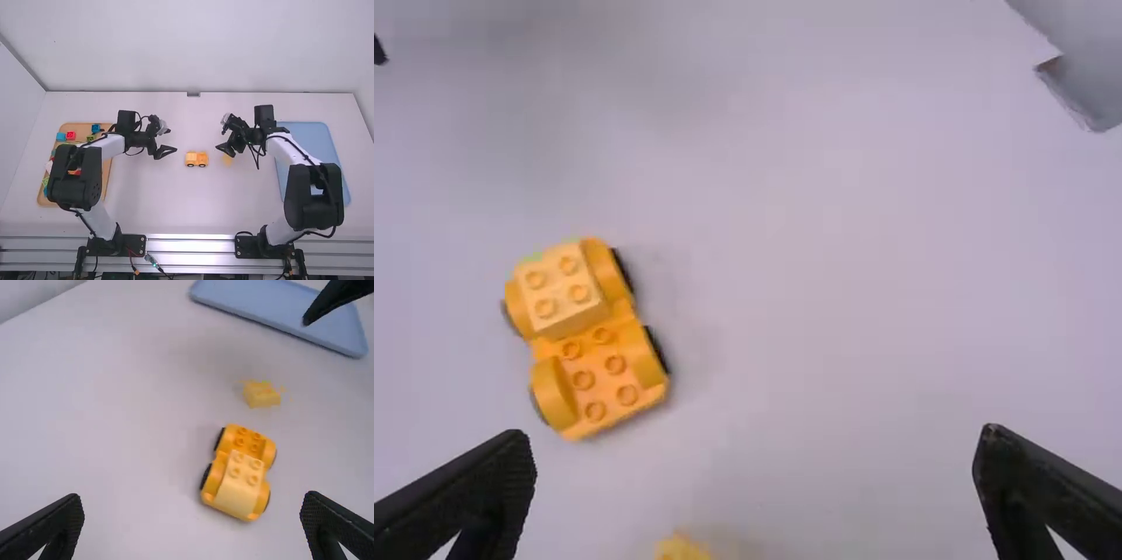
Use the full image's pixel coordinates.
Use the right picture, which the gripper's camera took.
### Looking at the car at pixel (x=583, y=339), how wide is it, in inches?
Approximately 2.1 inches

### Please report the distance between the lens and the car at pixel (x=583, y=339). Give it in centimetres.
Approximately 22.0 centimetres

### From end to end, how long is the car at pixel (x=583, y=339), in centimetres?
Approximately 8.8 centimetres

